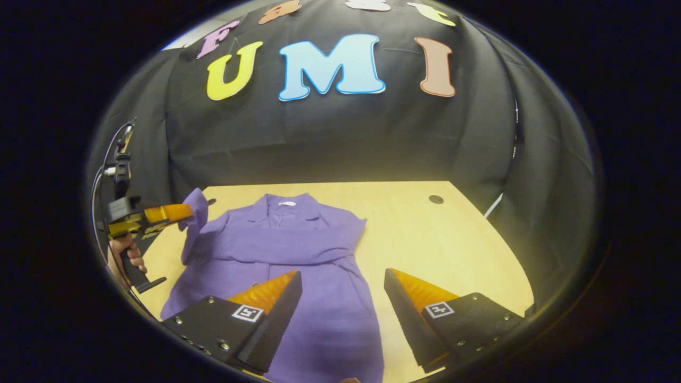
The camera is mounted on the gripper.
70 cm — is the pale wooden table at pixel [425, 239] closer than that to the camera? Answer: Yes
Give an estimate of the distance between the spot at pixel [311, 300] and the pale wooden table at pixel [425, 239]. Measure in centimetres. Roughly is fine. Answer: About 30 cm
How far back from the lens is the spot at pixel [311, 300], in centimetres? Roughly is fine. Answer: About 25 cm
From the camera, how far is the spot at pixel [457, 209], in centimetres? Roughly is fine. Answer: About 46 cm
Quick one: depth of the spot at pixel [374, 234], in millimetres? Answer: About 403 mm
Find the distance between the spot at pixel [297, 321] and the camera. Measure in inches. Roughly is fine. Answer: About 8 in
